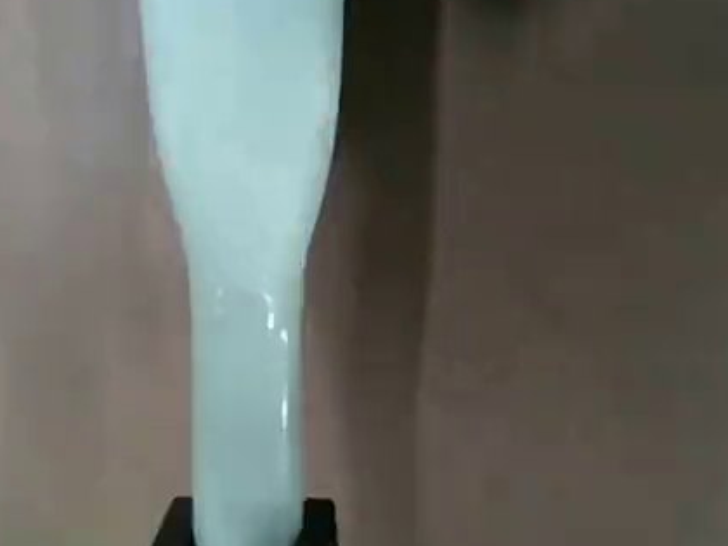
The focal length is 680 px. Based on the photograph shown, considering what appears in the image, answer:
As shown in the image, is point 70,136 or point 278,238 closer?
point 278,238

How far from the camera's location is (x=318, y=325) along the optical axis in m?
0.200

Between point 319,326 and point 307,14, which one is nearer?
point 307,14

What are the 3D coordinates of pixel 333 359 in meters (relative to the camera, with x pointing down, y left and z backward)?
(0.026, 0.010, -0.203)

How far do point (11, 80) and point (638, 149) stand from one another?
16.7 centimetres

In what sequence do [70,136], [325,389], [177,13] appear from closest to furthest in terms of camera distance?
[177,13] < [70,136] < [325,389]

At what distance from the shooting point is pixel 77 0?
0.174 m

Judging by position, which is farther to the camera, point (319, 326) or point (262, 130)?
point (319, 326)

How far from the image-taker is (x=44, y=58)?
0.179 meters

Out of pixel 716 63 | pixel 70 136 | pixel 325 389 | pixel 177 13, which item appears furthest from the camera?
pixel 325 389

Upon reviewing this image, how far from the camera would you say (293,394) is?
13.1cm

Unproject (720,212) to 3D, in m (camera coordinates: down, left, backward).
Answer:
(-0.015, -0.087, -0.177)

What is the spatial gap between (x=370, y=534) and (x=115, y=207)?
0.136 metres

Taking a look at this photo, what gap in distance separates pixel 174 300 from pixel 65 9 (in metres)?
0.086

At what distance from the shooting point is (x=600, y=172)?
17.6 cm

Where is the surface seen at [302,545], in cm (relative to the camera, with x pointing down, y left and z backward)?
(5.2, 1.2, -12.5)

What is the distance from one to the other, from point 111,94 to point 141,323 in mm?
69

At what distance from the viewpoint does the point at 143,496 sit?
0.232 metres

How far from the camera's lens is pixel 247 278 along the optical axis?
0.411ft

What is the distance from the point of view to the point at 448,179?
0.181 meters

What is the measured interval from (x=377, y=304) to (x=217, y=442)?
79 mm

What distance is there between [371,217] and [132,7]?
0.275 ft

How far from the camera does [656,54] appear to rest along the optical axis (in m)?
0.166
